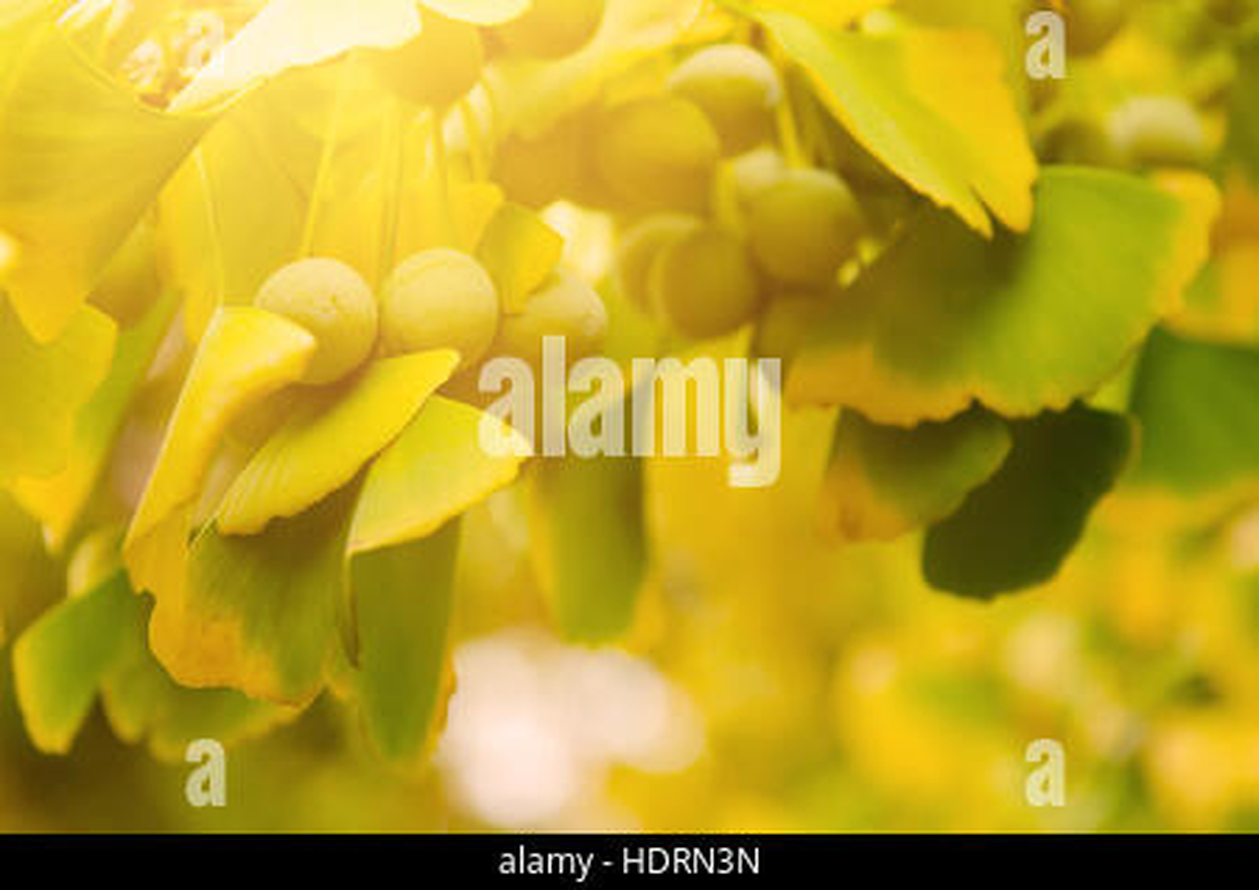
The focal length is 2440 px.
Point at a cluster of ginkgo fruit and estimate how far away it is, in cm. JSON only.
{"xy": [689, 186], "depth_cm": 52.2}
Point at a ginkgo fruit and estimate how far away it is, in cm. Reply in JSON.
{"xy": [325, 314], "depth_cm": 43.5}
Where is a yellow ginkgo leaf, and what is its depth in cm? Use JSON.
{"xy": [202, 426], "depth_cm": 40.8}
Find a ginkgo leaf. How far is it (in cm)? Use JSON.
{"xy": [1005, 303], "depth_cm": 48.3}
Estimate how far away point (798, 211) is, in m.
0.509
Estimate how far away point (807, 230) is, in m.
0.510
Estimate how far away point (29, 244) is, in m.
0.427
